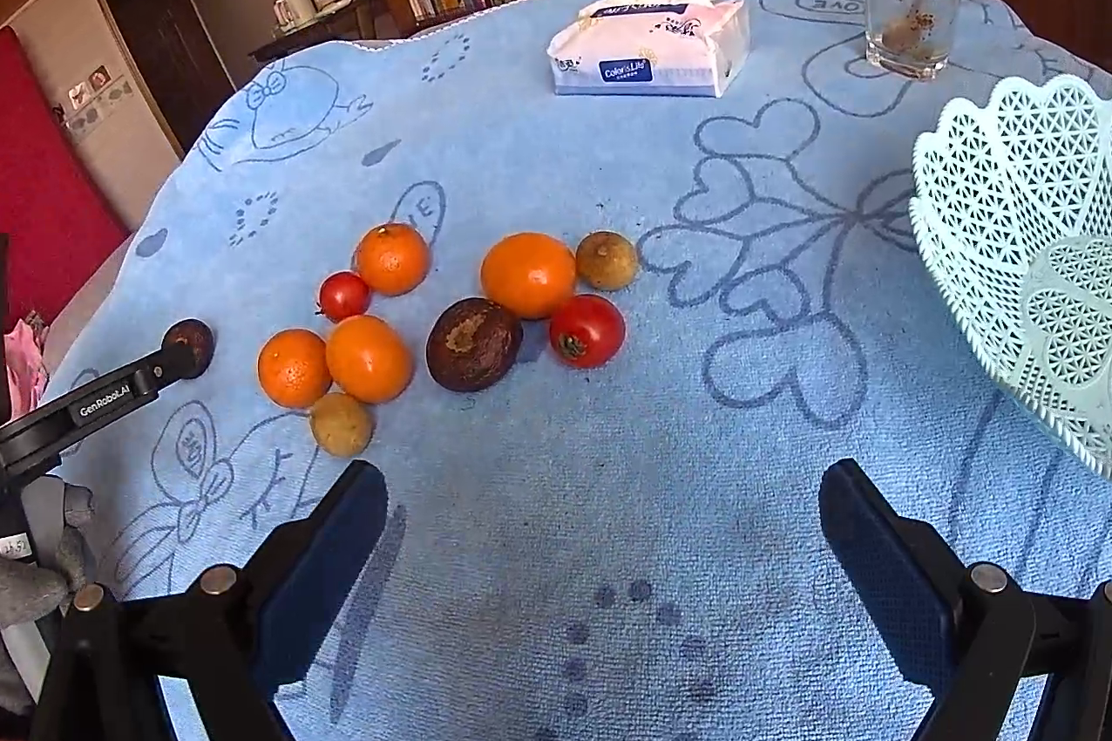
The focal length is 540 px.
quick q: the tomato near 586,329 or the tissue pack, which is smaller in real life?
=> tomato
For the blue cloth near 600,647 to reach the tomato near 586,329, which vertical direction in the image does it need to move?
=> up
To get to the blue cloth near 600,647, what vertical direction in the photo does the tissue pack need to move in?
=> down
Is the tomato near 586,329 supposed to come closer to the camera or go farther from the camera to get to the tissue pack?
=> farther
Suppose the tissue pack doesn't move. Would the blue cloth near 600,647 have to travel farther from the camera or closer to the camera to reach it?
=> farther
